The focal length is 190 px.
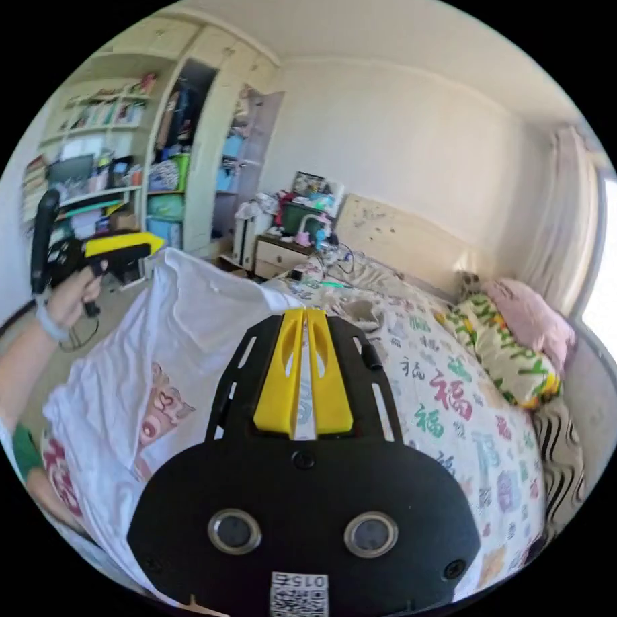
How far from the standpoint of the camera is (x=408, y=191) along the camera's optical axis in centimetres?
163.4

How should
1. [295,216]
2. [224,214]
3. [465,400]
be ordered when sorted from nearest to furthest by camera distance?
[465,400], [295,216], [224,214]

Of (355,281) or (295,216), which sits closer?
(355,281)

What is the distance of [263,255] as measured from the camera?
1.877m

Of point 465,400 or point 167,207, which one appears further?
point 167,207

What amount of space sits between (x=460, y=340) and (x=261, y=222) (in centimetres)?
207.2

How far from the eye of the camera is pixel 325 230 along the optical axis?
1.812 meters

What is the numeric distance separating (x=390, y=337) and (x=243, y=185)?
2745 mm

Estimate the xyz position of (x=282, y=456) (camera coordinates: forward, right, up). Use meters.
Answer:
(0.044, -0.007, -0.042)

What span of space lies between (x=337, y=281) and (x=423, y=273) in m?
1.189

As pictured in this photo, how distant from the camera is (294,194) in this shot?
6.223 ft

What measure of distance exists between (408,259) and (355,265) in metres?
0.756

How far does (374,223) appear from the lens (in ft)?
6.138

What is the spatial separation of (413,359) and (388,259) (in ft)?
4.816

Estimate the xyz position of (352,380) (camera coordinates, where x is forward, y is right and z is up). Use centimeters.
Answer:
(7.2, 1.8, -2.9)

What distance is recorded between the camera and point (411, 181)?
5.163 feet

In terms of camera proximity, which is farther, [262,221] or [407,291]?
[262,221]

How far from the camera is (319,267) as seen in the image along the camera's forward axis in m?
1.455

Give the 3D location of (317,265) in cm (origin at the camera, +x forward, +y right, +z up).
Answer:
(148.2, 7.2, 34.6)

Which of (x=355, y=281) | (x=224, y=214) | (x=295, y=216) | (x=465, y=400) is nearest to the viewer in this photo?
(x=465, y=400)

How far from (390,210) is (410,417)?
1987mm

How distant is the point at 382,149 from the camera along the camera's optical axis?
1.542 metres

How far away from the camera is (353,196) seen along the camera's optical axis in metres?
1.869
